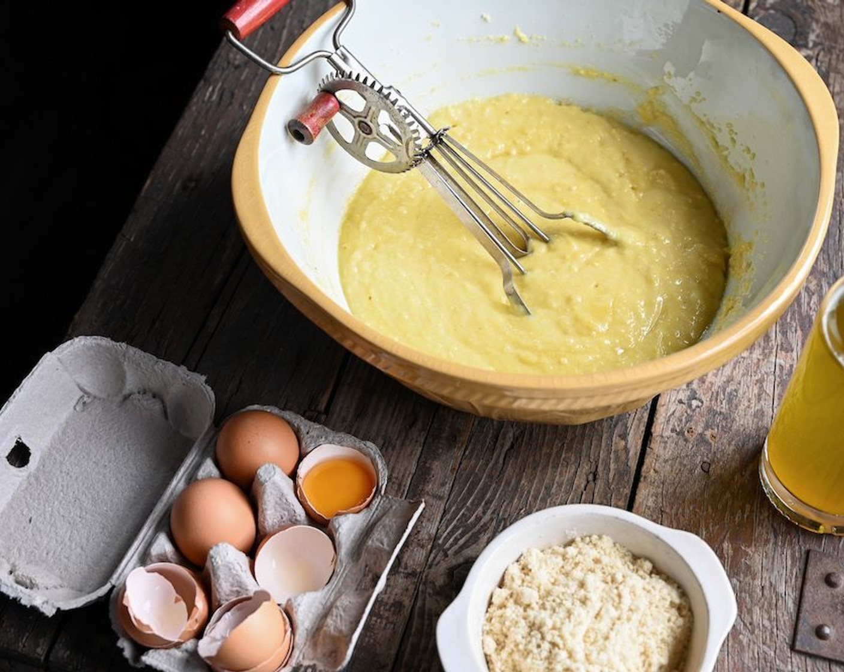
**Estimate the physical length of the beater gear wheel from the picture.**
2.5 inches

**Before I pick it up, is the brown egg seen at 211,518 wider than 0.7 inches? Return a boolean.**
True

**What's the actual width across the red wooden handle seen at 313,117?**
0.5 inches

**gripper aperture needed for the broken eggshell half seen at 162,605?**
1.7 inches

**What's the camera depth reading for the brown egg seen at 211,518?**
29.4 inches

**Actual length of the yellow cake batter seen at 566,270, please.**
8.1 inches

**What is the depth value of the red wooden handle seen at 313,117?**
31.1 inches

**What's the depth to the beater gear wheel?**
31.4 inches

